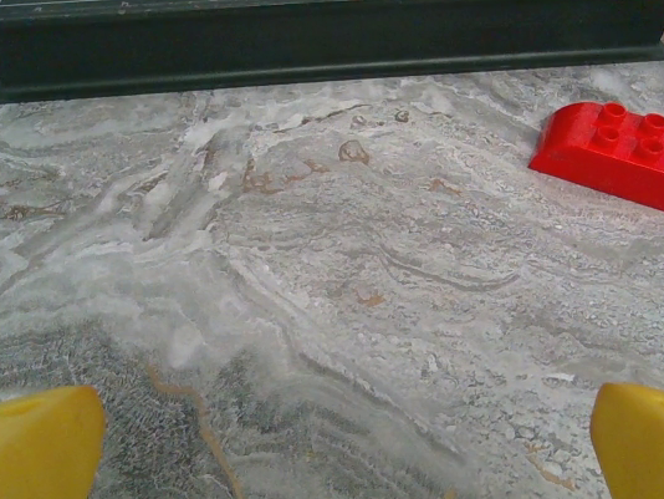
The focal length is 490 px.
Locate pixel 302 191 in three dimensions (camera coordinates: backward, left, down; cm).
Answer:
(-20.7, 1.2, -2.5)

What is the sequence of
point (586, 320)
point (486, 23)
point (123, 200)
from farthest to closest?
point (486, 23) → point (123, 200) → point (586, 320)

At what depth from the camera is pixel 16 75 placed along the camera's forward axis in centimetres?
24.0

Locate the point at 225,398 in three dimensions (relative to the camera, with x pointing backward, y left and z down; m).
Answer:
(-0.157, 0.034, 0.047)

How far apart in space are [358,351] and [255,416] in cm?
3.9

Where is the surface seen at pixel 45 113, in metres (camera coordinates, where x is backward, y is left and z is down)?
(-0.242, 0.144, -0.068)

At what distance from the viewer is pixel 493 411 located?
152 mm

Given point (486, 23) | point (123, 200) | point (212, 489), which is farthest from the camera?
point (486, 23)

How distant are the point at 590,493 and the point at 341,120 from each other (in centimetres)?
17.6

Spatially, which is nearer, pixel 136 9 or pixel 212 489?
pixel 212 489

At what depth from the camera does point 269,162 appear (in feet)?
0.713

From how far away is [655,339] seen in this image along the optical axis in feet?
0.540

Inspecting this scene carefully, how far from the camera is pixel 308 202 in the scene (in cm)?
20.4

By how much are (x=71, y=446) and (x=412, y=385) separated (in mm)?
102

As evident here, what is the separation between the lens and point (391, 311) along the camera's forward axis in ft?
0.568

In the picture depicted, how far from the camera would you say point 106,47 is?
23.0 centimetres

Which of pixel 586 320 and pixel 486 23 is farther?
pixel 486 23

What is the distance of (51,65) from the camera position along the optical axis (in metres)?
0.236

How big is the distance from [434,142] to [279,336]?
4.55 inches

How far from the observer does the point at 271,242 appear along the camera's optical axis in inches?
7.57

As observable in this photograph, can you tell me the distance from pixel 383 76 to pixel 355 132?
45 mm

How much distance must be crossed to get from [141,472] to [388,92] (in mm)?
195
